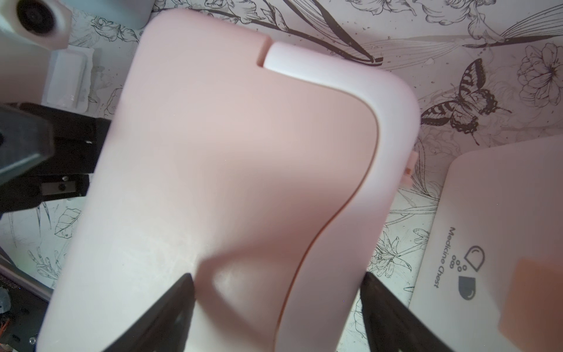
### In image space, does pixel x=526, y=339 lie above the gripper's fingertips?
No.

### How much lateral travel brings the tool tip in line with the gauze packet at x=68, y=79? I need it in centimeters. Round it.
I'd say 31 cm to the left.

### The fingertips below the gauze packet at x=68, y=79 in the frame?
Yes.

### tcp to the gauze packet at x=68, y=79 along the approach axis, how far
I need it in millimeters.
The gauze packet at x=68, y=79: 256 mm.

